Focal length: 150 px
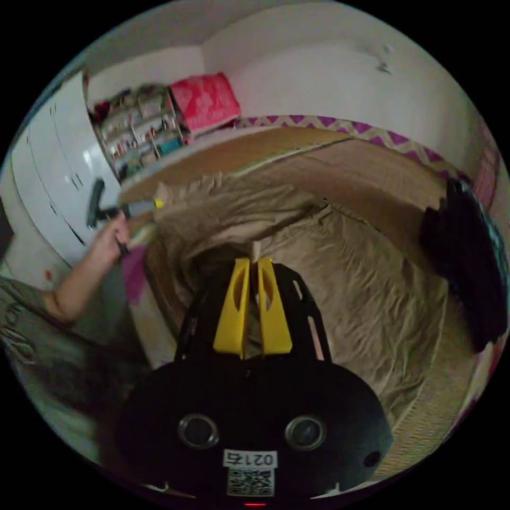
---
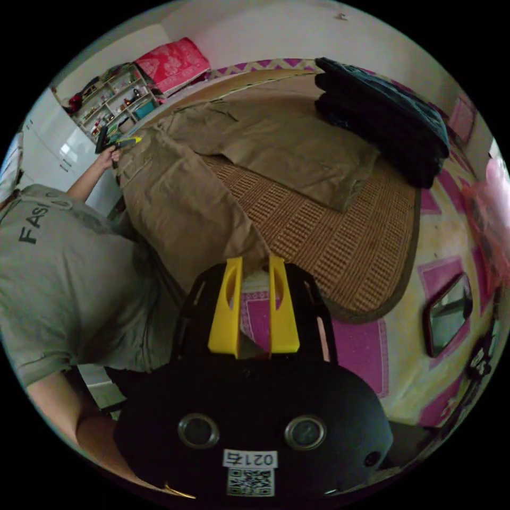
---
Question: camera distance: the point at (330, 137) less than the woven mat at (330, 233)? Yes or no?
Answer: no

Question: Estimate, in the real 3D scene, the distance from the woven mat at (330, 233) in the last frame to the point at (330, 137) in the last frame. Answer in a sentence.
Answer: I'd say 304 millimetres.

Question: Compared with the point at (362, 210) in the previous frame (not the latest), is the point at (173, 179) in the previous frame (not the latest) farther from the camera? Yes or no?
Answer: yes

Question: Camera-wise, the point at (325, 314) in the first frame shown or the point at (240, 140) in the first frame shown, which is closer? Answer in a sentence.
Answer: The point at (325, 314) in the first frame shown is closer to the camera.

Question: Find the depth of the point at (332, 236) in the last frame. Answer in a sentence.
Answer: The point at (332, 236) in the last frame sits about 220 millimetres away.

